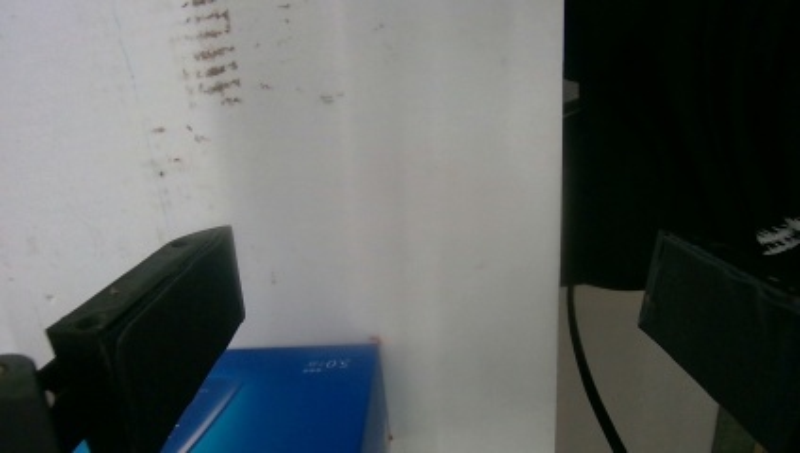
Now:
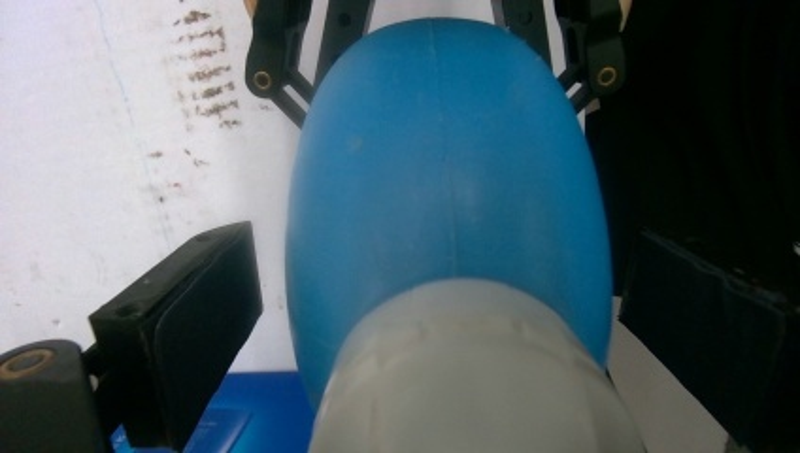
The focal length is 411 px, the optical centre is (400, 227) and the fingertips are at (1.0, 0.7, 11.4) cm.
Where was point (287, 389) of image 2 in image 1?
[279, 362]
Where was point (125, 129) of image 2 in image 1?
[130, 105]
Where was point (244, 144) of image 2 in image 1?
[244, 120]
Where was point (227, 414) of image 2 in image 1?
[219, 382]
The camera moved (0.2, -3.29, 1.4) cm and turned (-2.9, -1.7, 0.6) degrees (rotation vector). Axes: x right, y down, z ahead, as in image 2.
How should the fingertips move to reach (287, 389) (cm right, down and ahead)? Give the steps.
Match in image 1: (279, 362)
Lens distortion: small
With the camera's turn undone = (279, 362) rotated by (2.9, 1.7, -0.6) degrees = (295, 339)
Shift in y = 339 - 389 = -50 px
Pixels from centre = 339 - 227 = 112 px
Depth = (focal length × move down - pixels from centre × move ahead) / shift = (411 × (-3.29) - 112 × 1.4) / (-50) = (-1352.19 - 156.8) / (-50) = -1508.99 / (-50) = 30.2 cm
Right of the camera = (x - centre x) × depth / focal length = (287 - 400) × 30.2 / 411 = -8.3 cm
Down from the camera = (y - centre y) × depth / focal length = (389 - 227) × 30.2 / 411 = 11.9 cm
From the fingertips = (right, down, depth) - fingertips = (-8.3, 11.9, 30.2) - (1.0, 0.7, 11.4) = (-9.3, 11.2, 18.8) cm
If I closed now, would that point be between the fingertips? no
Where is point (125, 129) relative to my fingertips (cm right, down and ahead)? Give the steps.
Match in image 1: (130, 105)
Lens distortion: small
With the camera's turn undone = (130, 105) rotated by (2.9, 1.7, -0.6) degrees = (142, 87)
Shift in y = 87 - 129 = -42 px
Pixels from centre = 87 - 227 = -140 px
Depth = (focal length × move down - pixels from centre × move ahead) / shift = (411 × (-3.29) - (-140) × 1.4) / (-42) = (-1352.19 - (-196)) / (-42) = -1156.19 / (-42) = 27.5 cm
Right of the camera ≈ -18.6 cm
Down from the camera ≈ -6.6 cm
From the fingertips = (right, down, depth) - fingertips = (-18.6, -6.6, 27.5) - (1.0, 0.7, 11.4) = (-19.6, -7.3, 16.1) cm
If I closed now, would that point be between the fingertips? no
